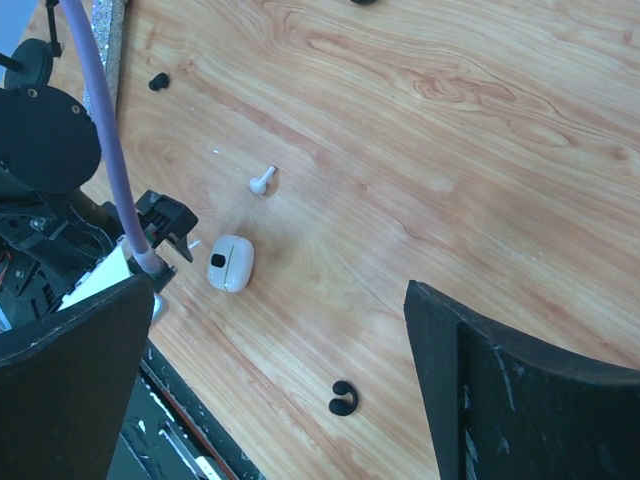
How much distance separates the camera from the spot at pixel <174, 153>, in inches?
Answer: ~19.2in
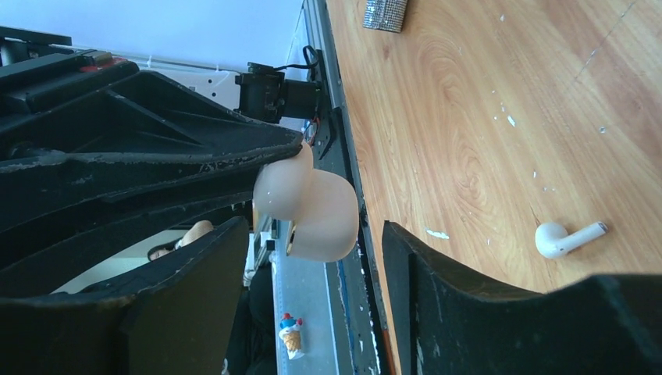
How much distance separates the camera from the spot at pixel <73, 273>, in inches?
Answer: ~4.8in
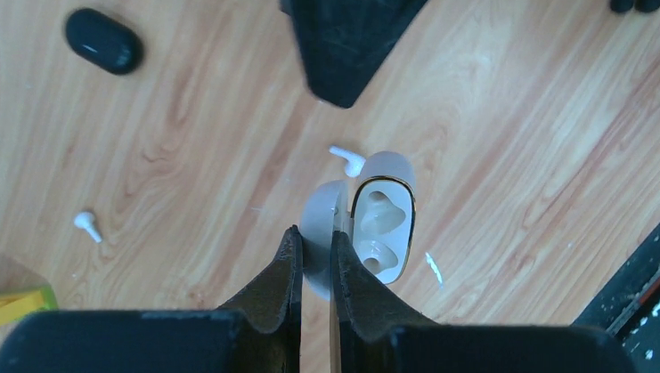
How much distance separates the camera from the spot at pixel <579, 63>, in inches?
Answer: ~10.5in
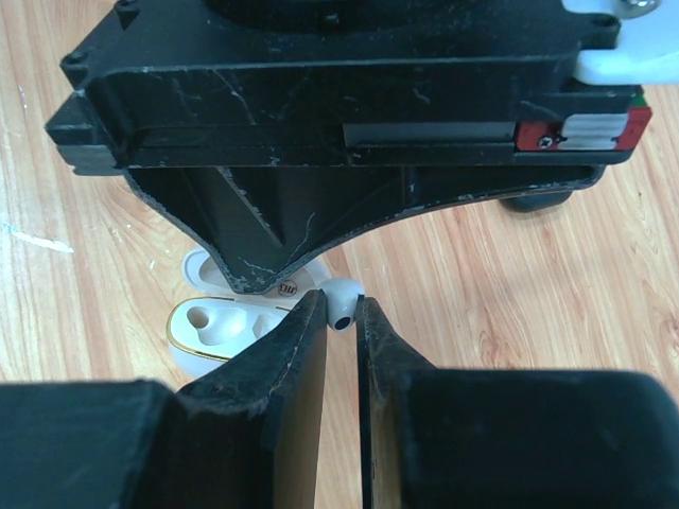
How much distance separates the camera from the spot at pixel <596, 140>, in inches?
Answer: ~2.7in
